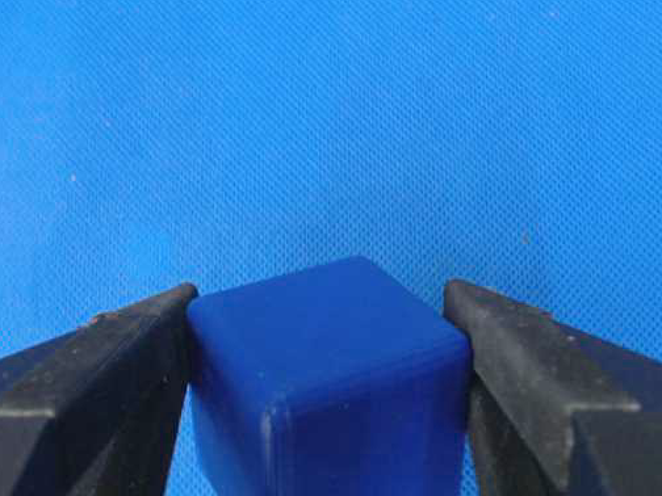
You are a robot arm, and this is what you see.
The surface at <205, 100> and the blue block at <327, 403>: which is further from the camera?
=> the surface at <205, 100>
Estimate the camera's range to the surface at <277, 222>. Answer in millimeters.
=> 219 millimeters
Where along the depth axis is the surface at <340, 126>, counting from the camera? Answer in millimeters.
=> 225 millimeters
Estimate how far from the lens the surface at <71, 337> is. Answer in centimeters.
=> 12.3 centimeters
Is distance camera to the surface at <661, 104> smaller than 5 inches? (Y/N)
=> N
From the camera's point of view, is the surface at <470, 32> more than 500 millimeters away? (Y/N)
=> N
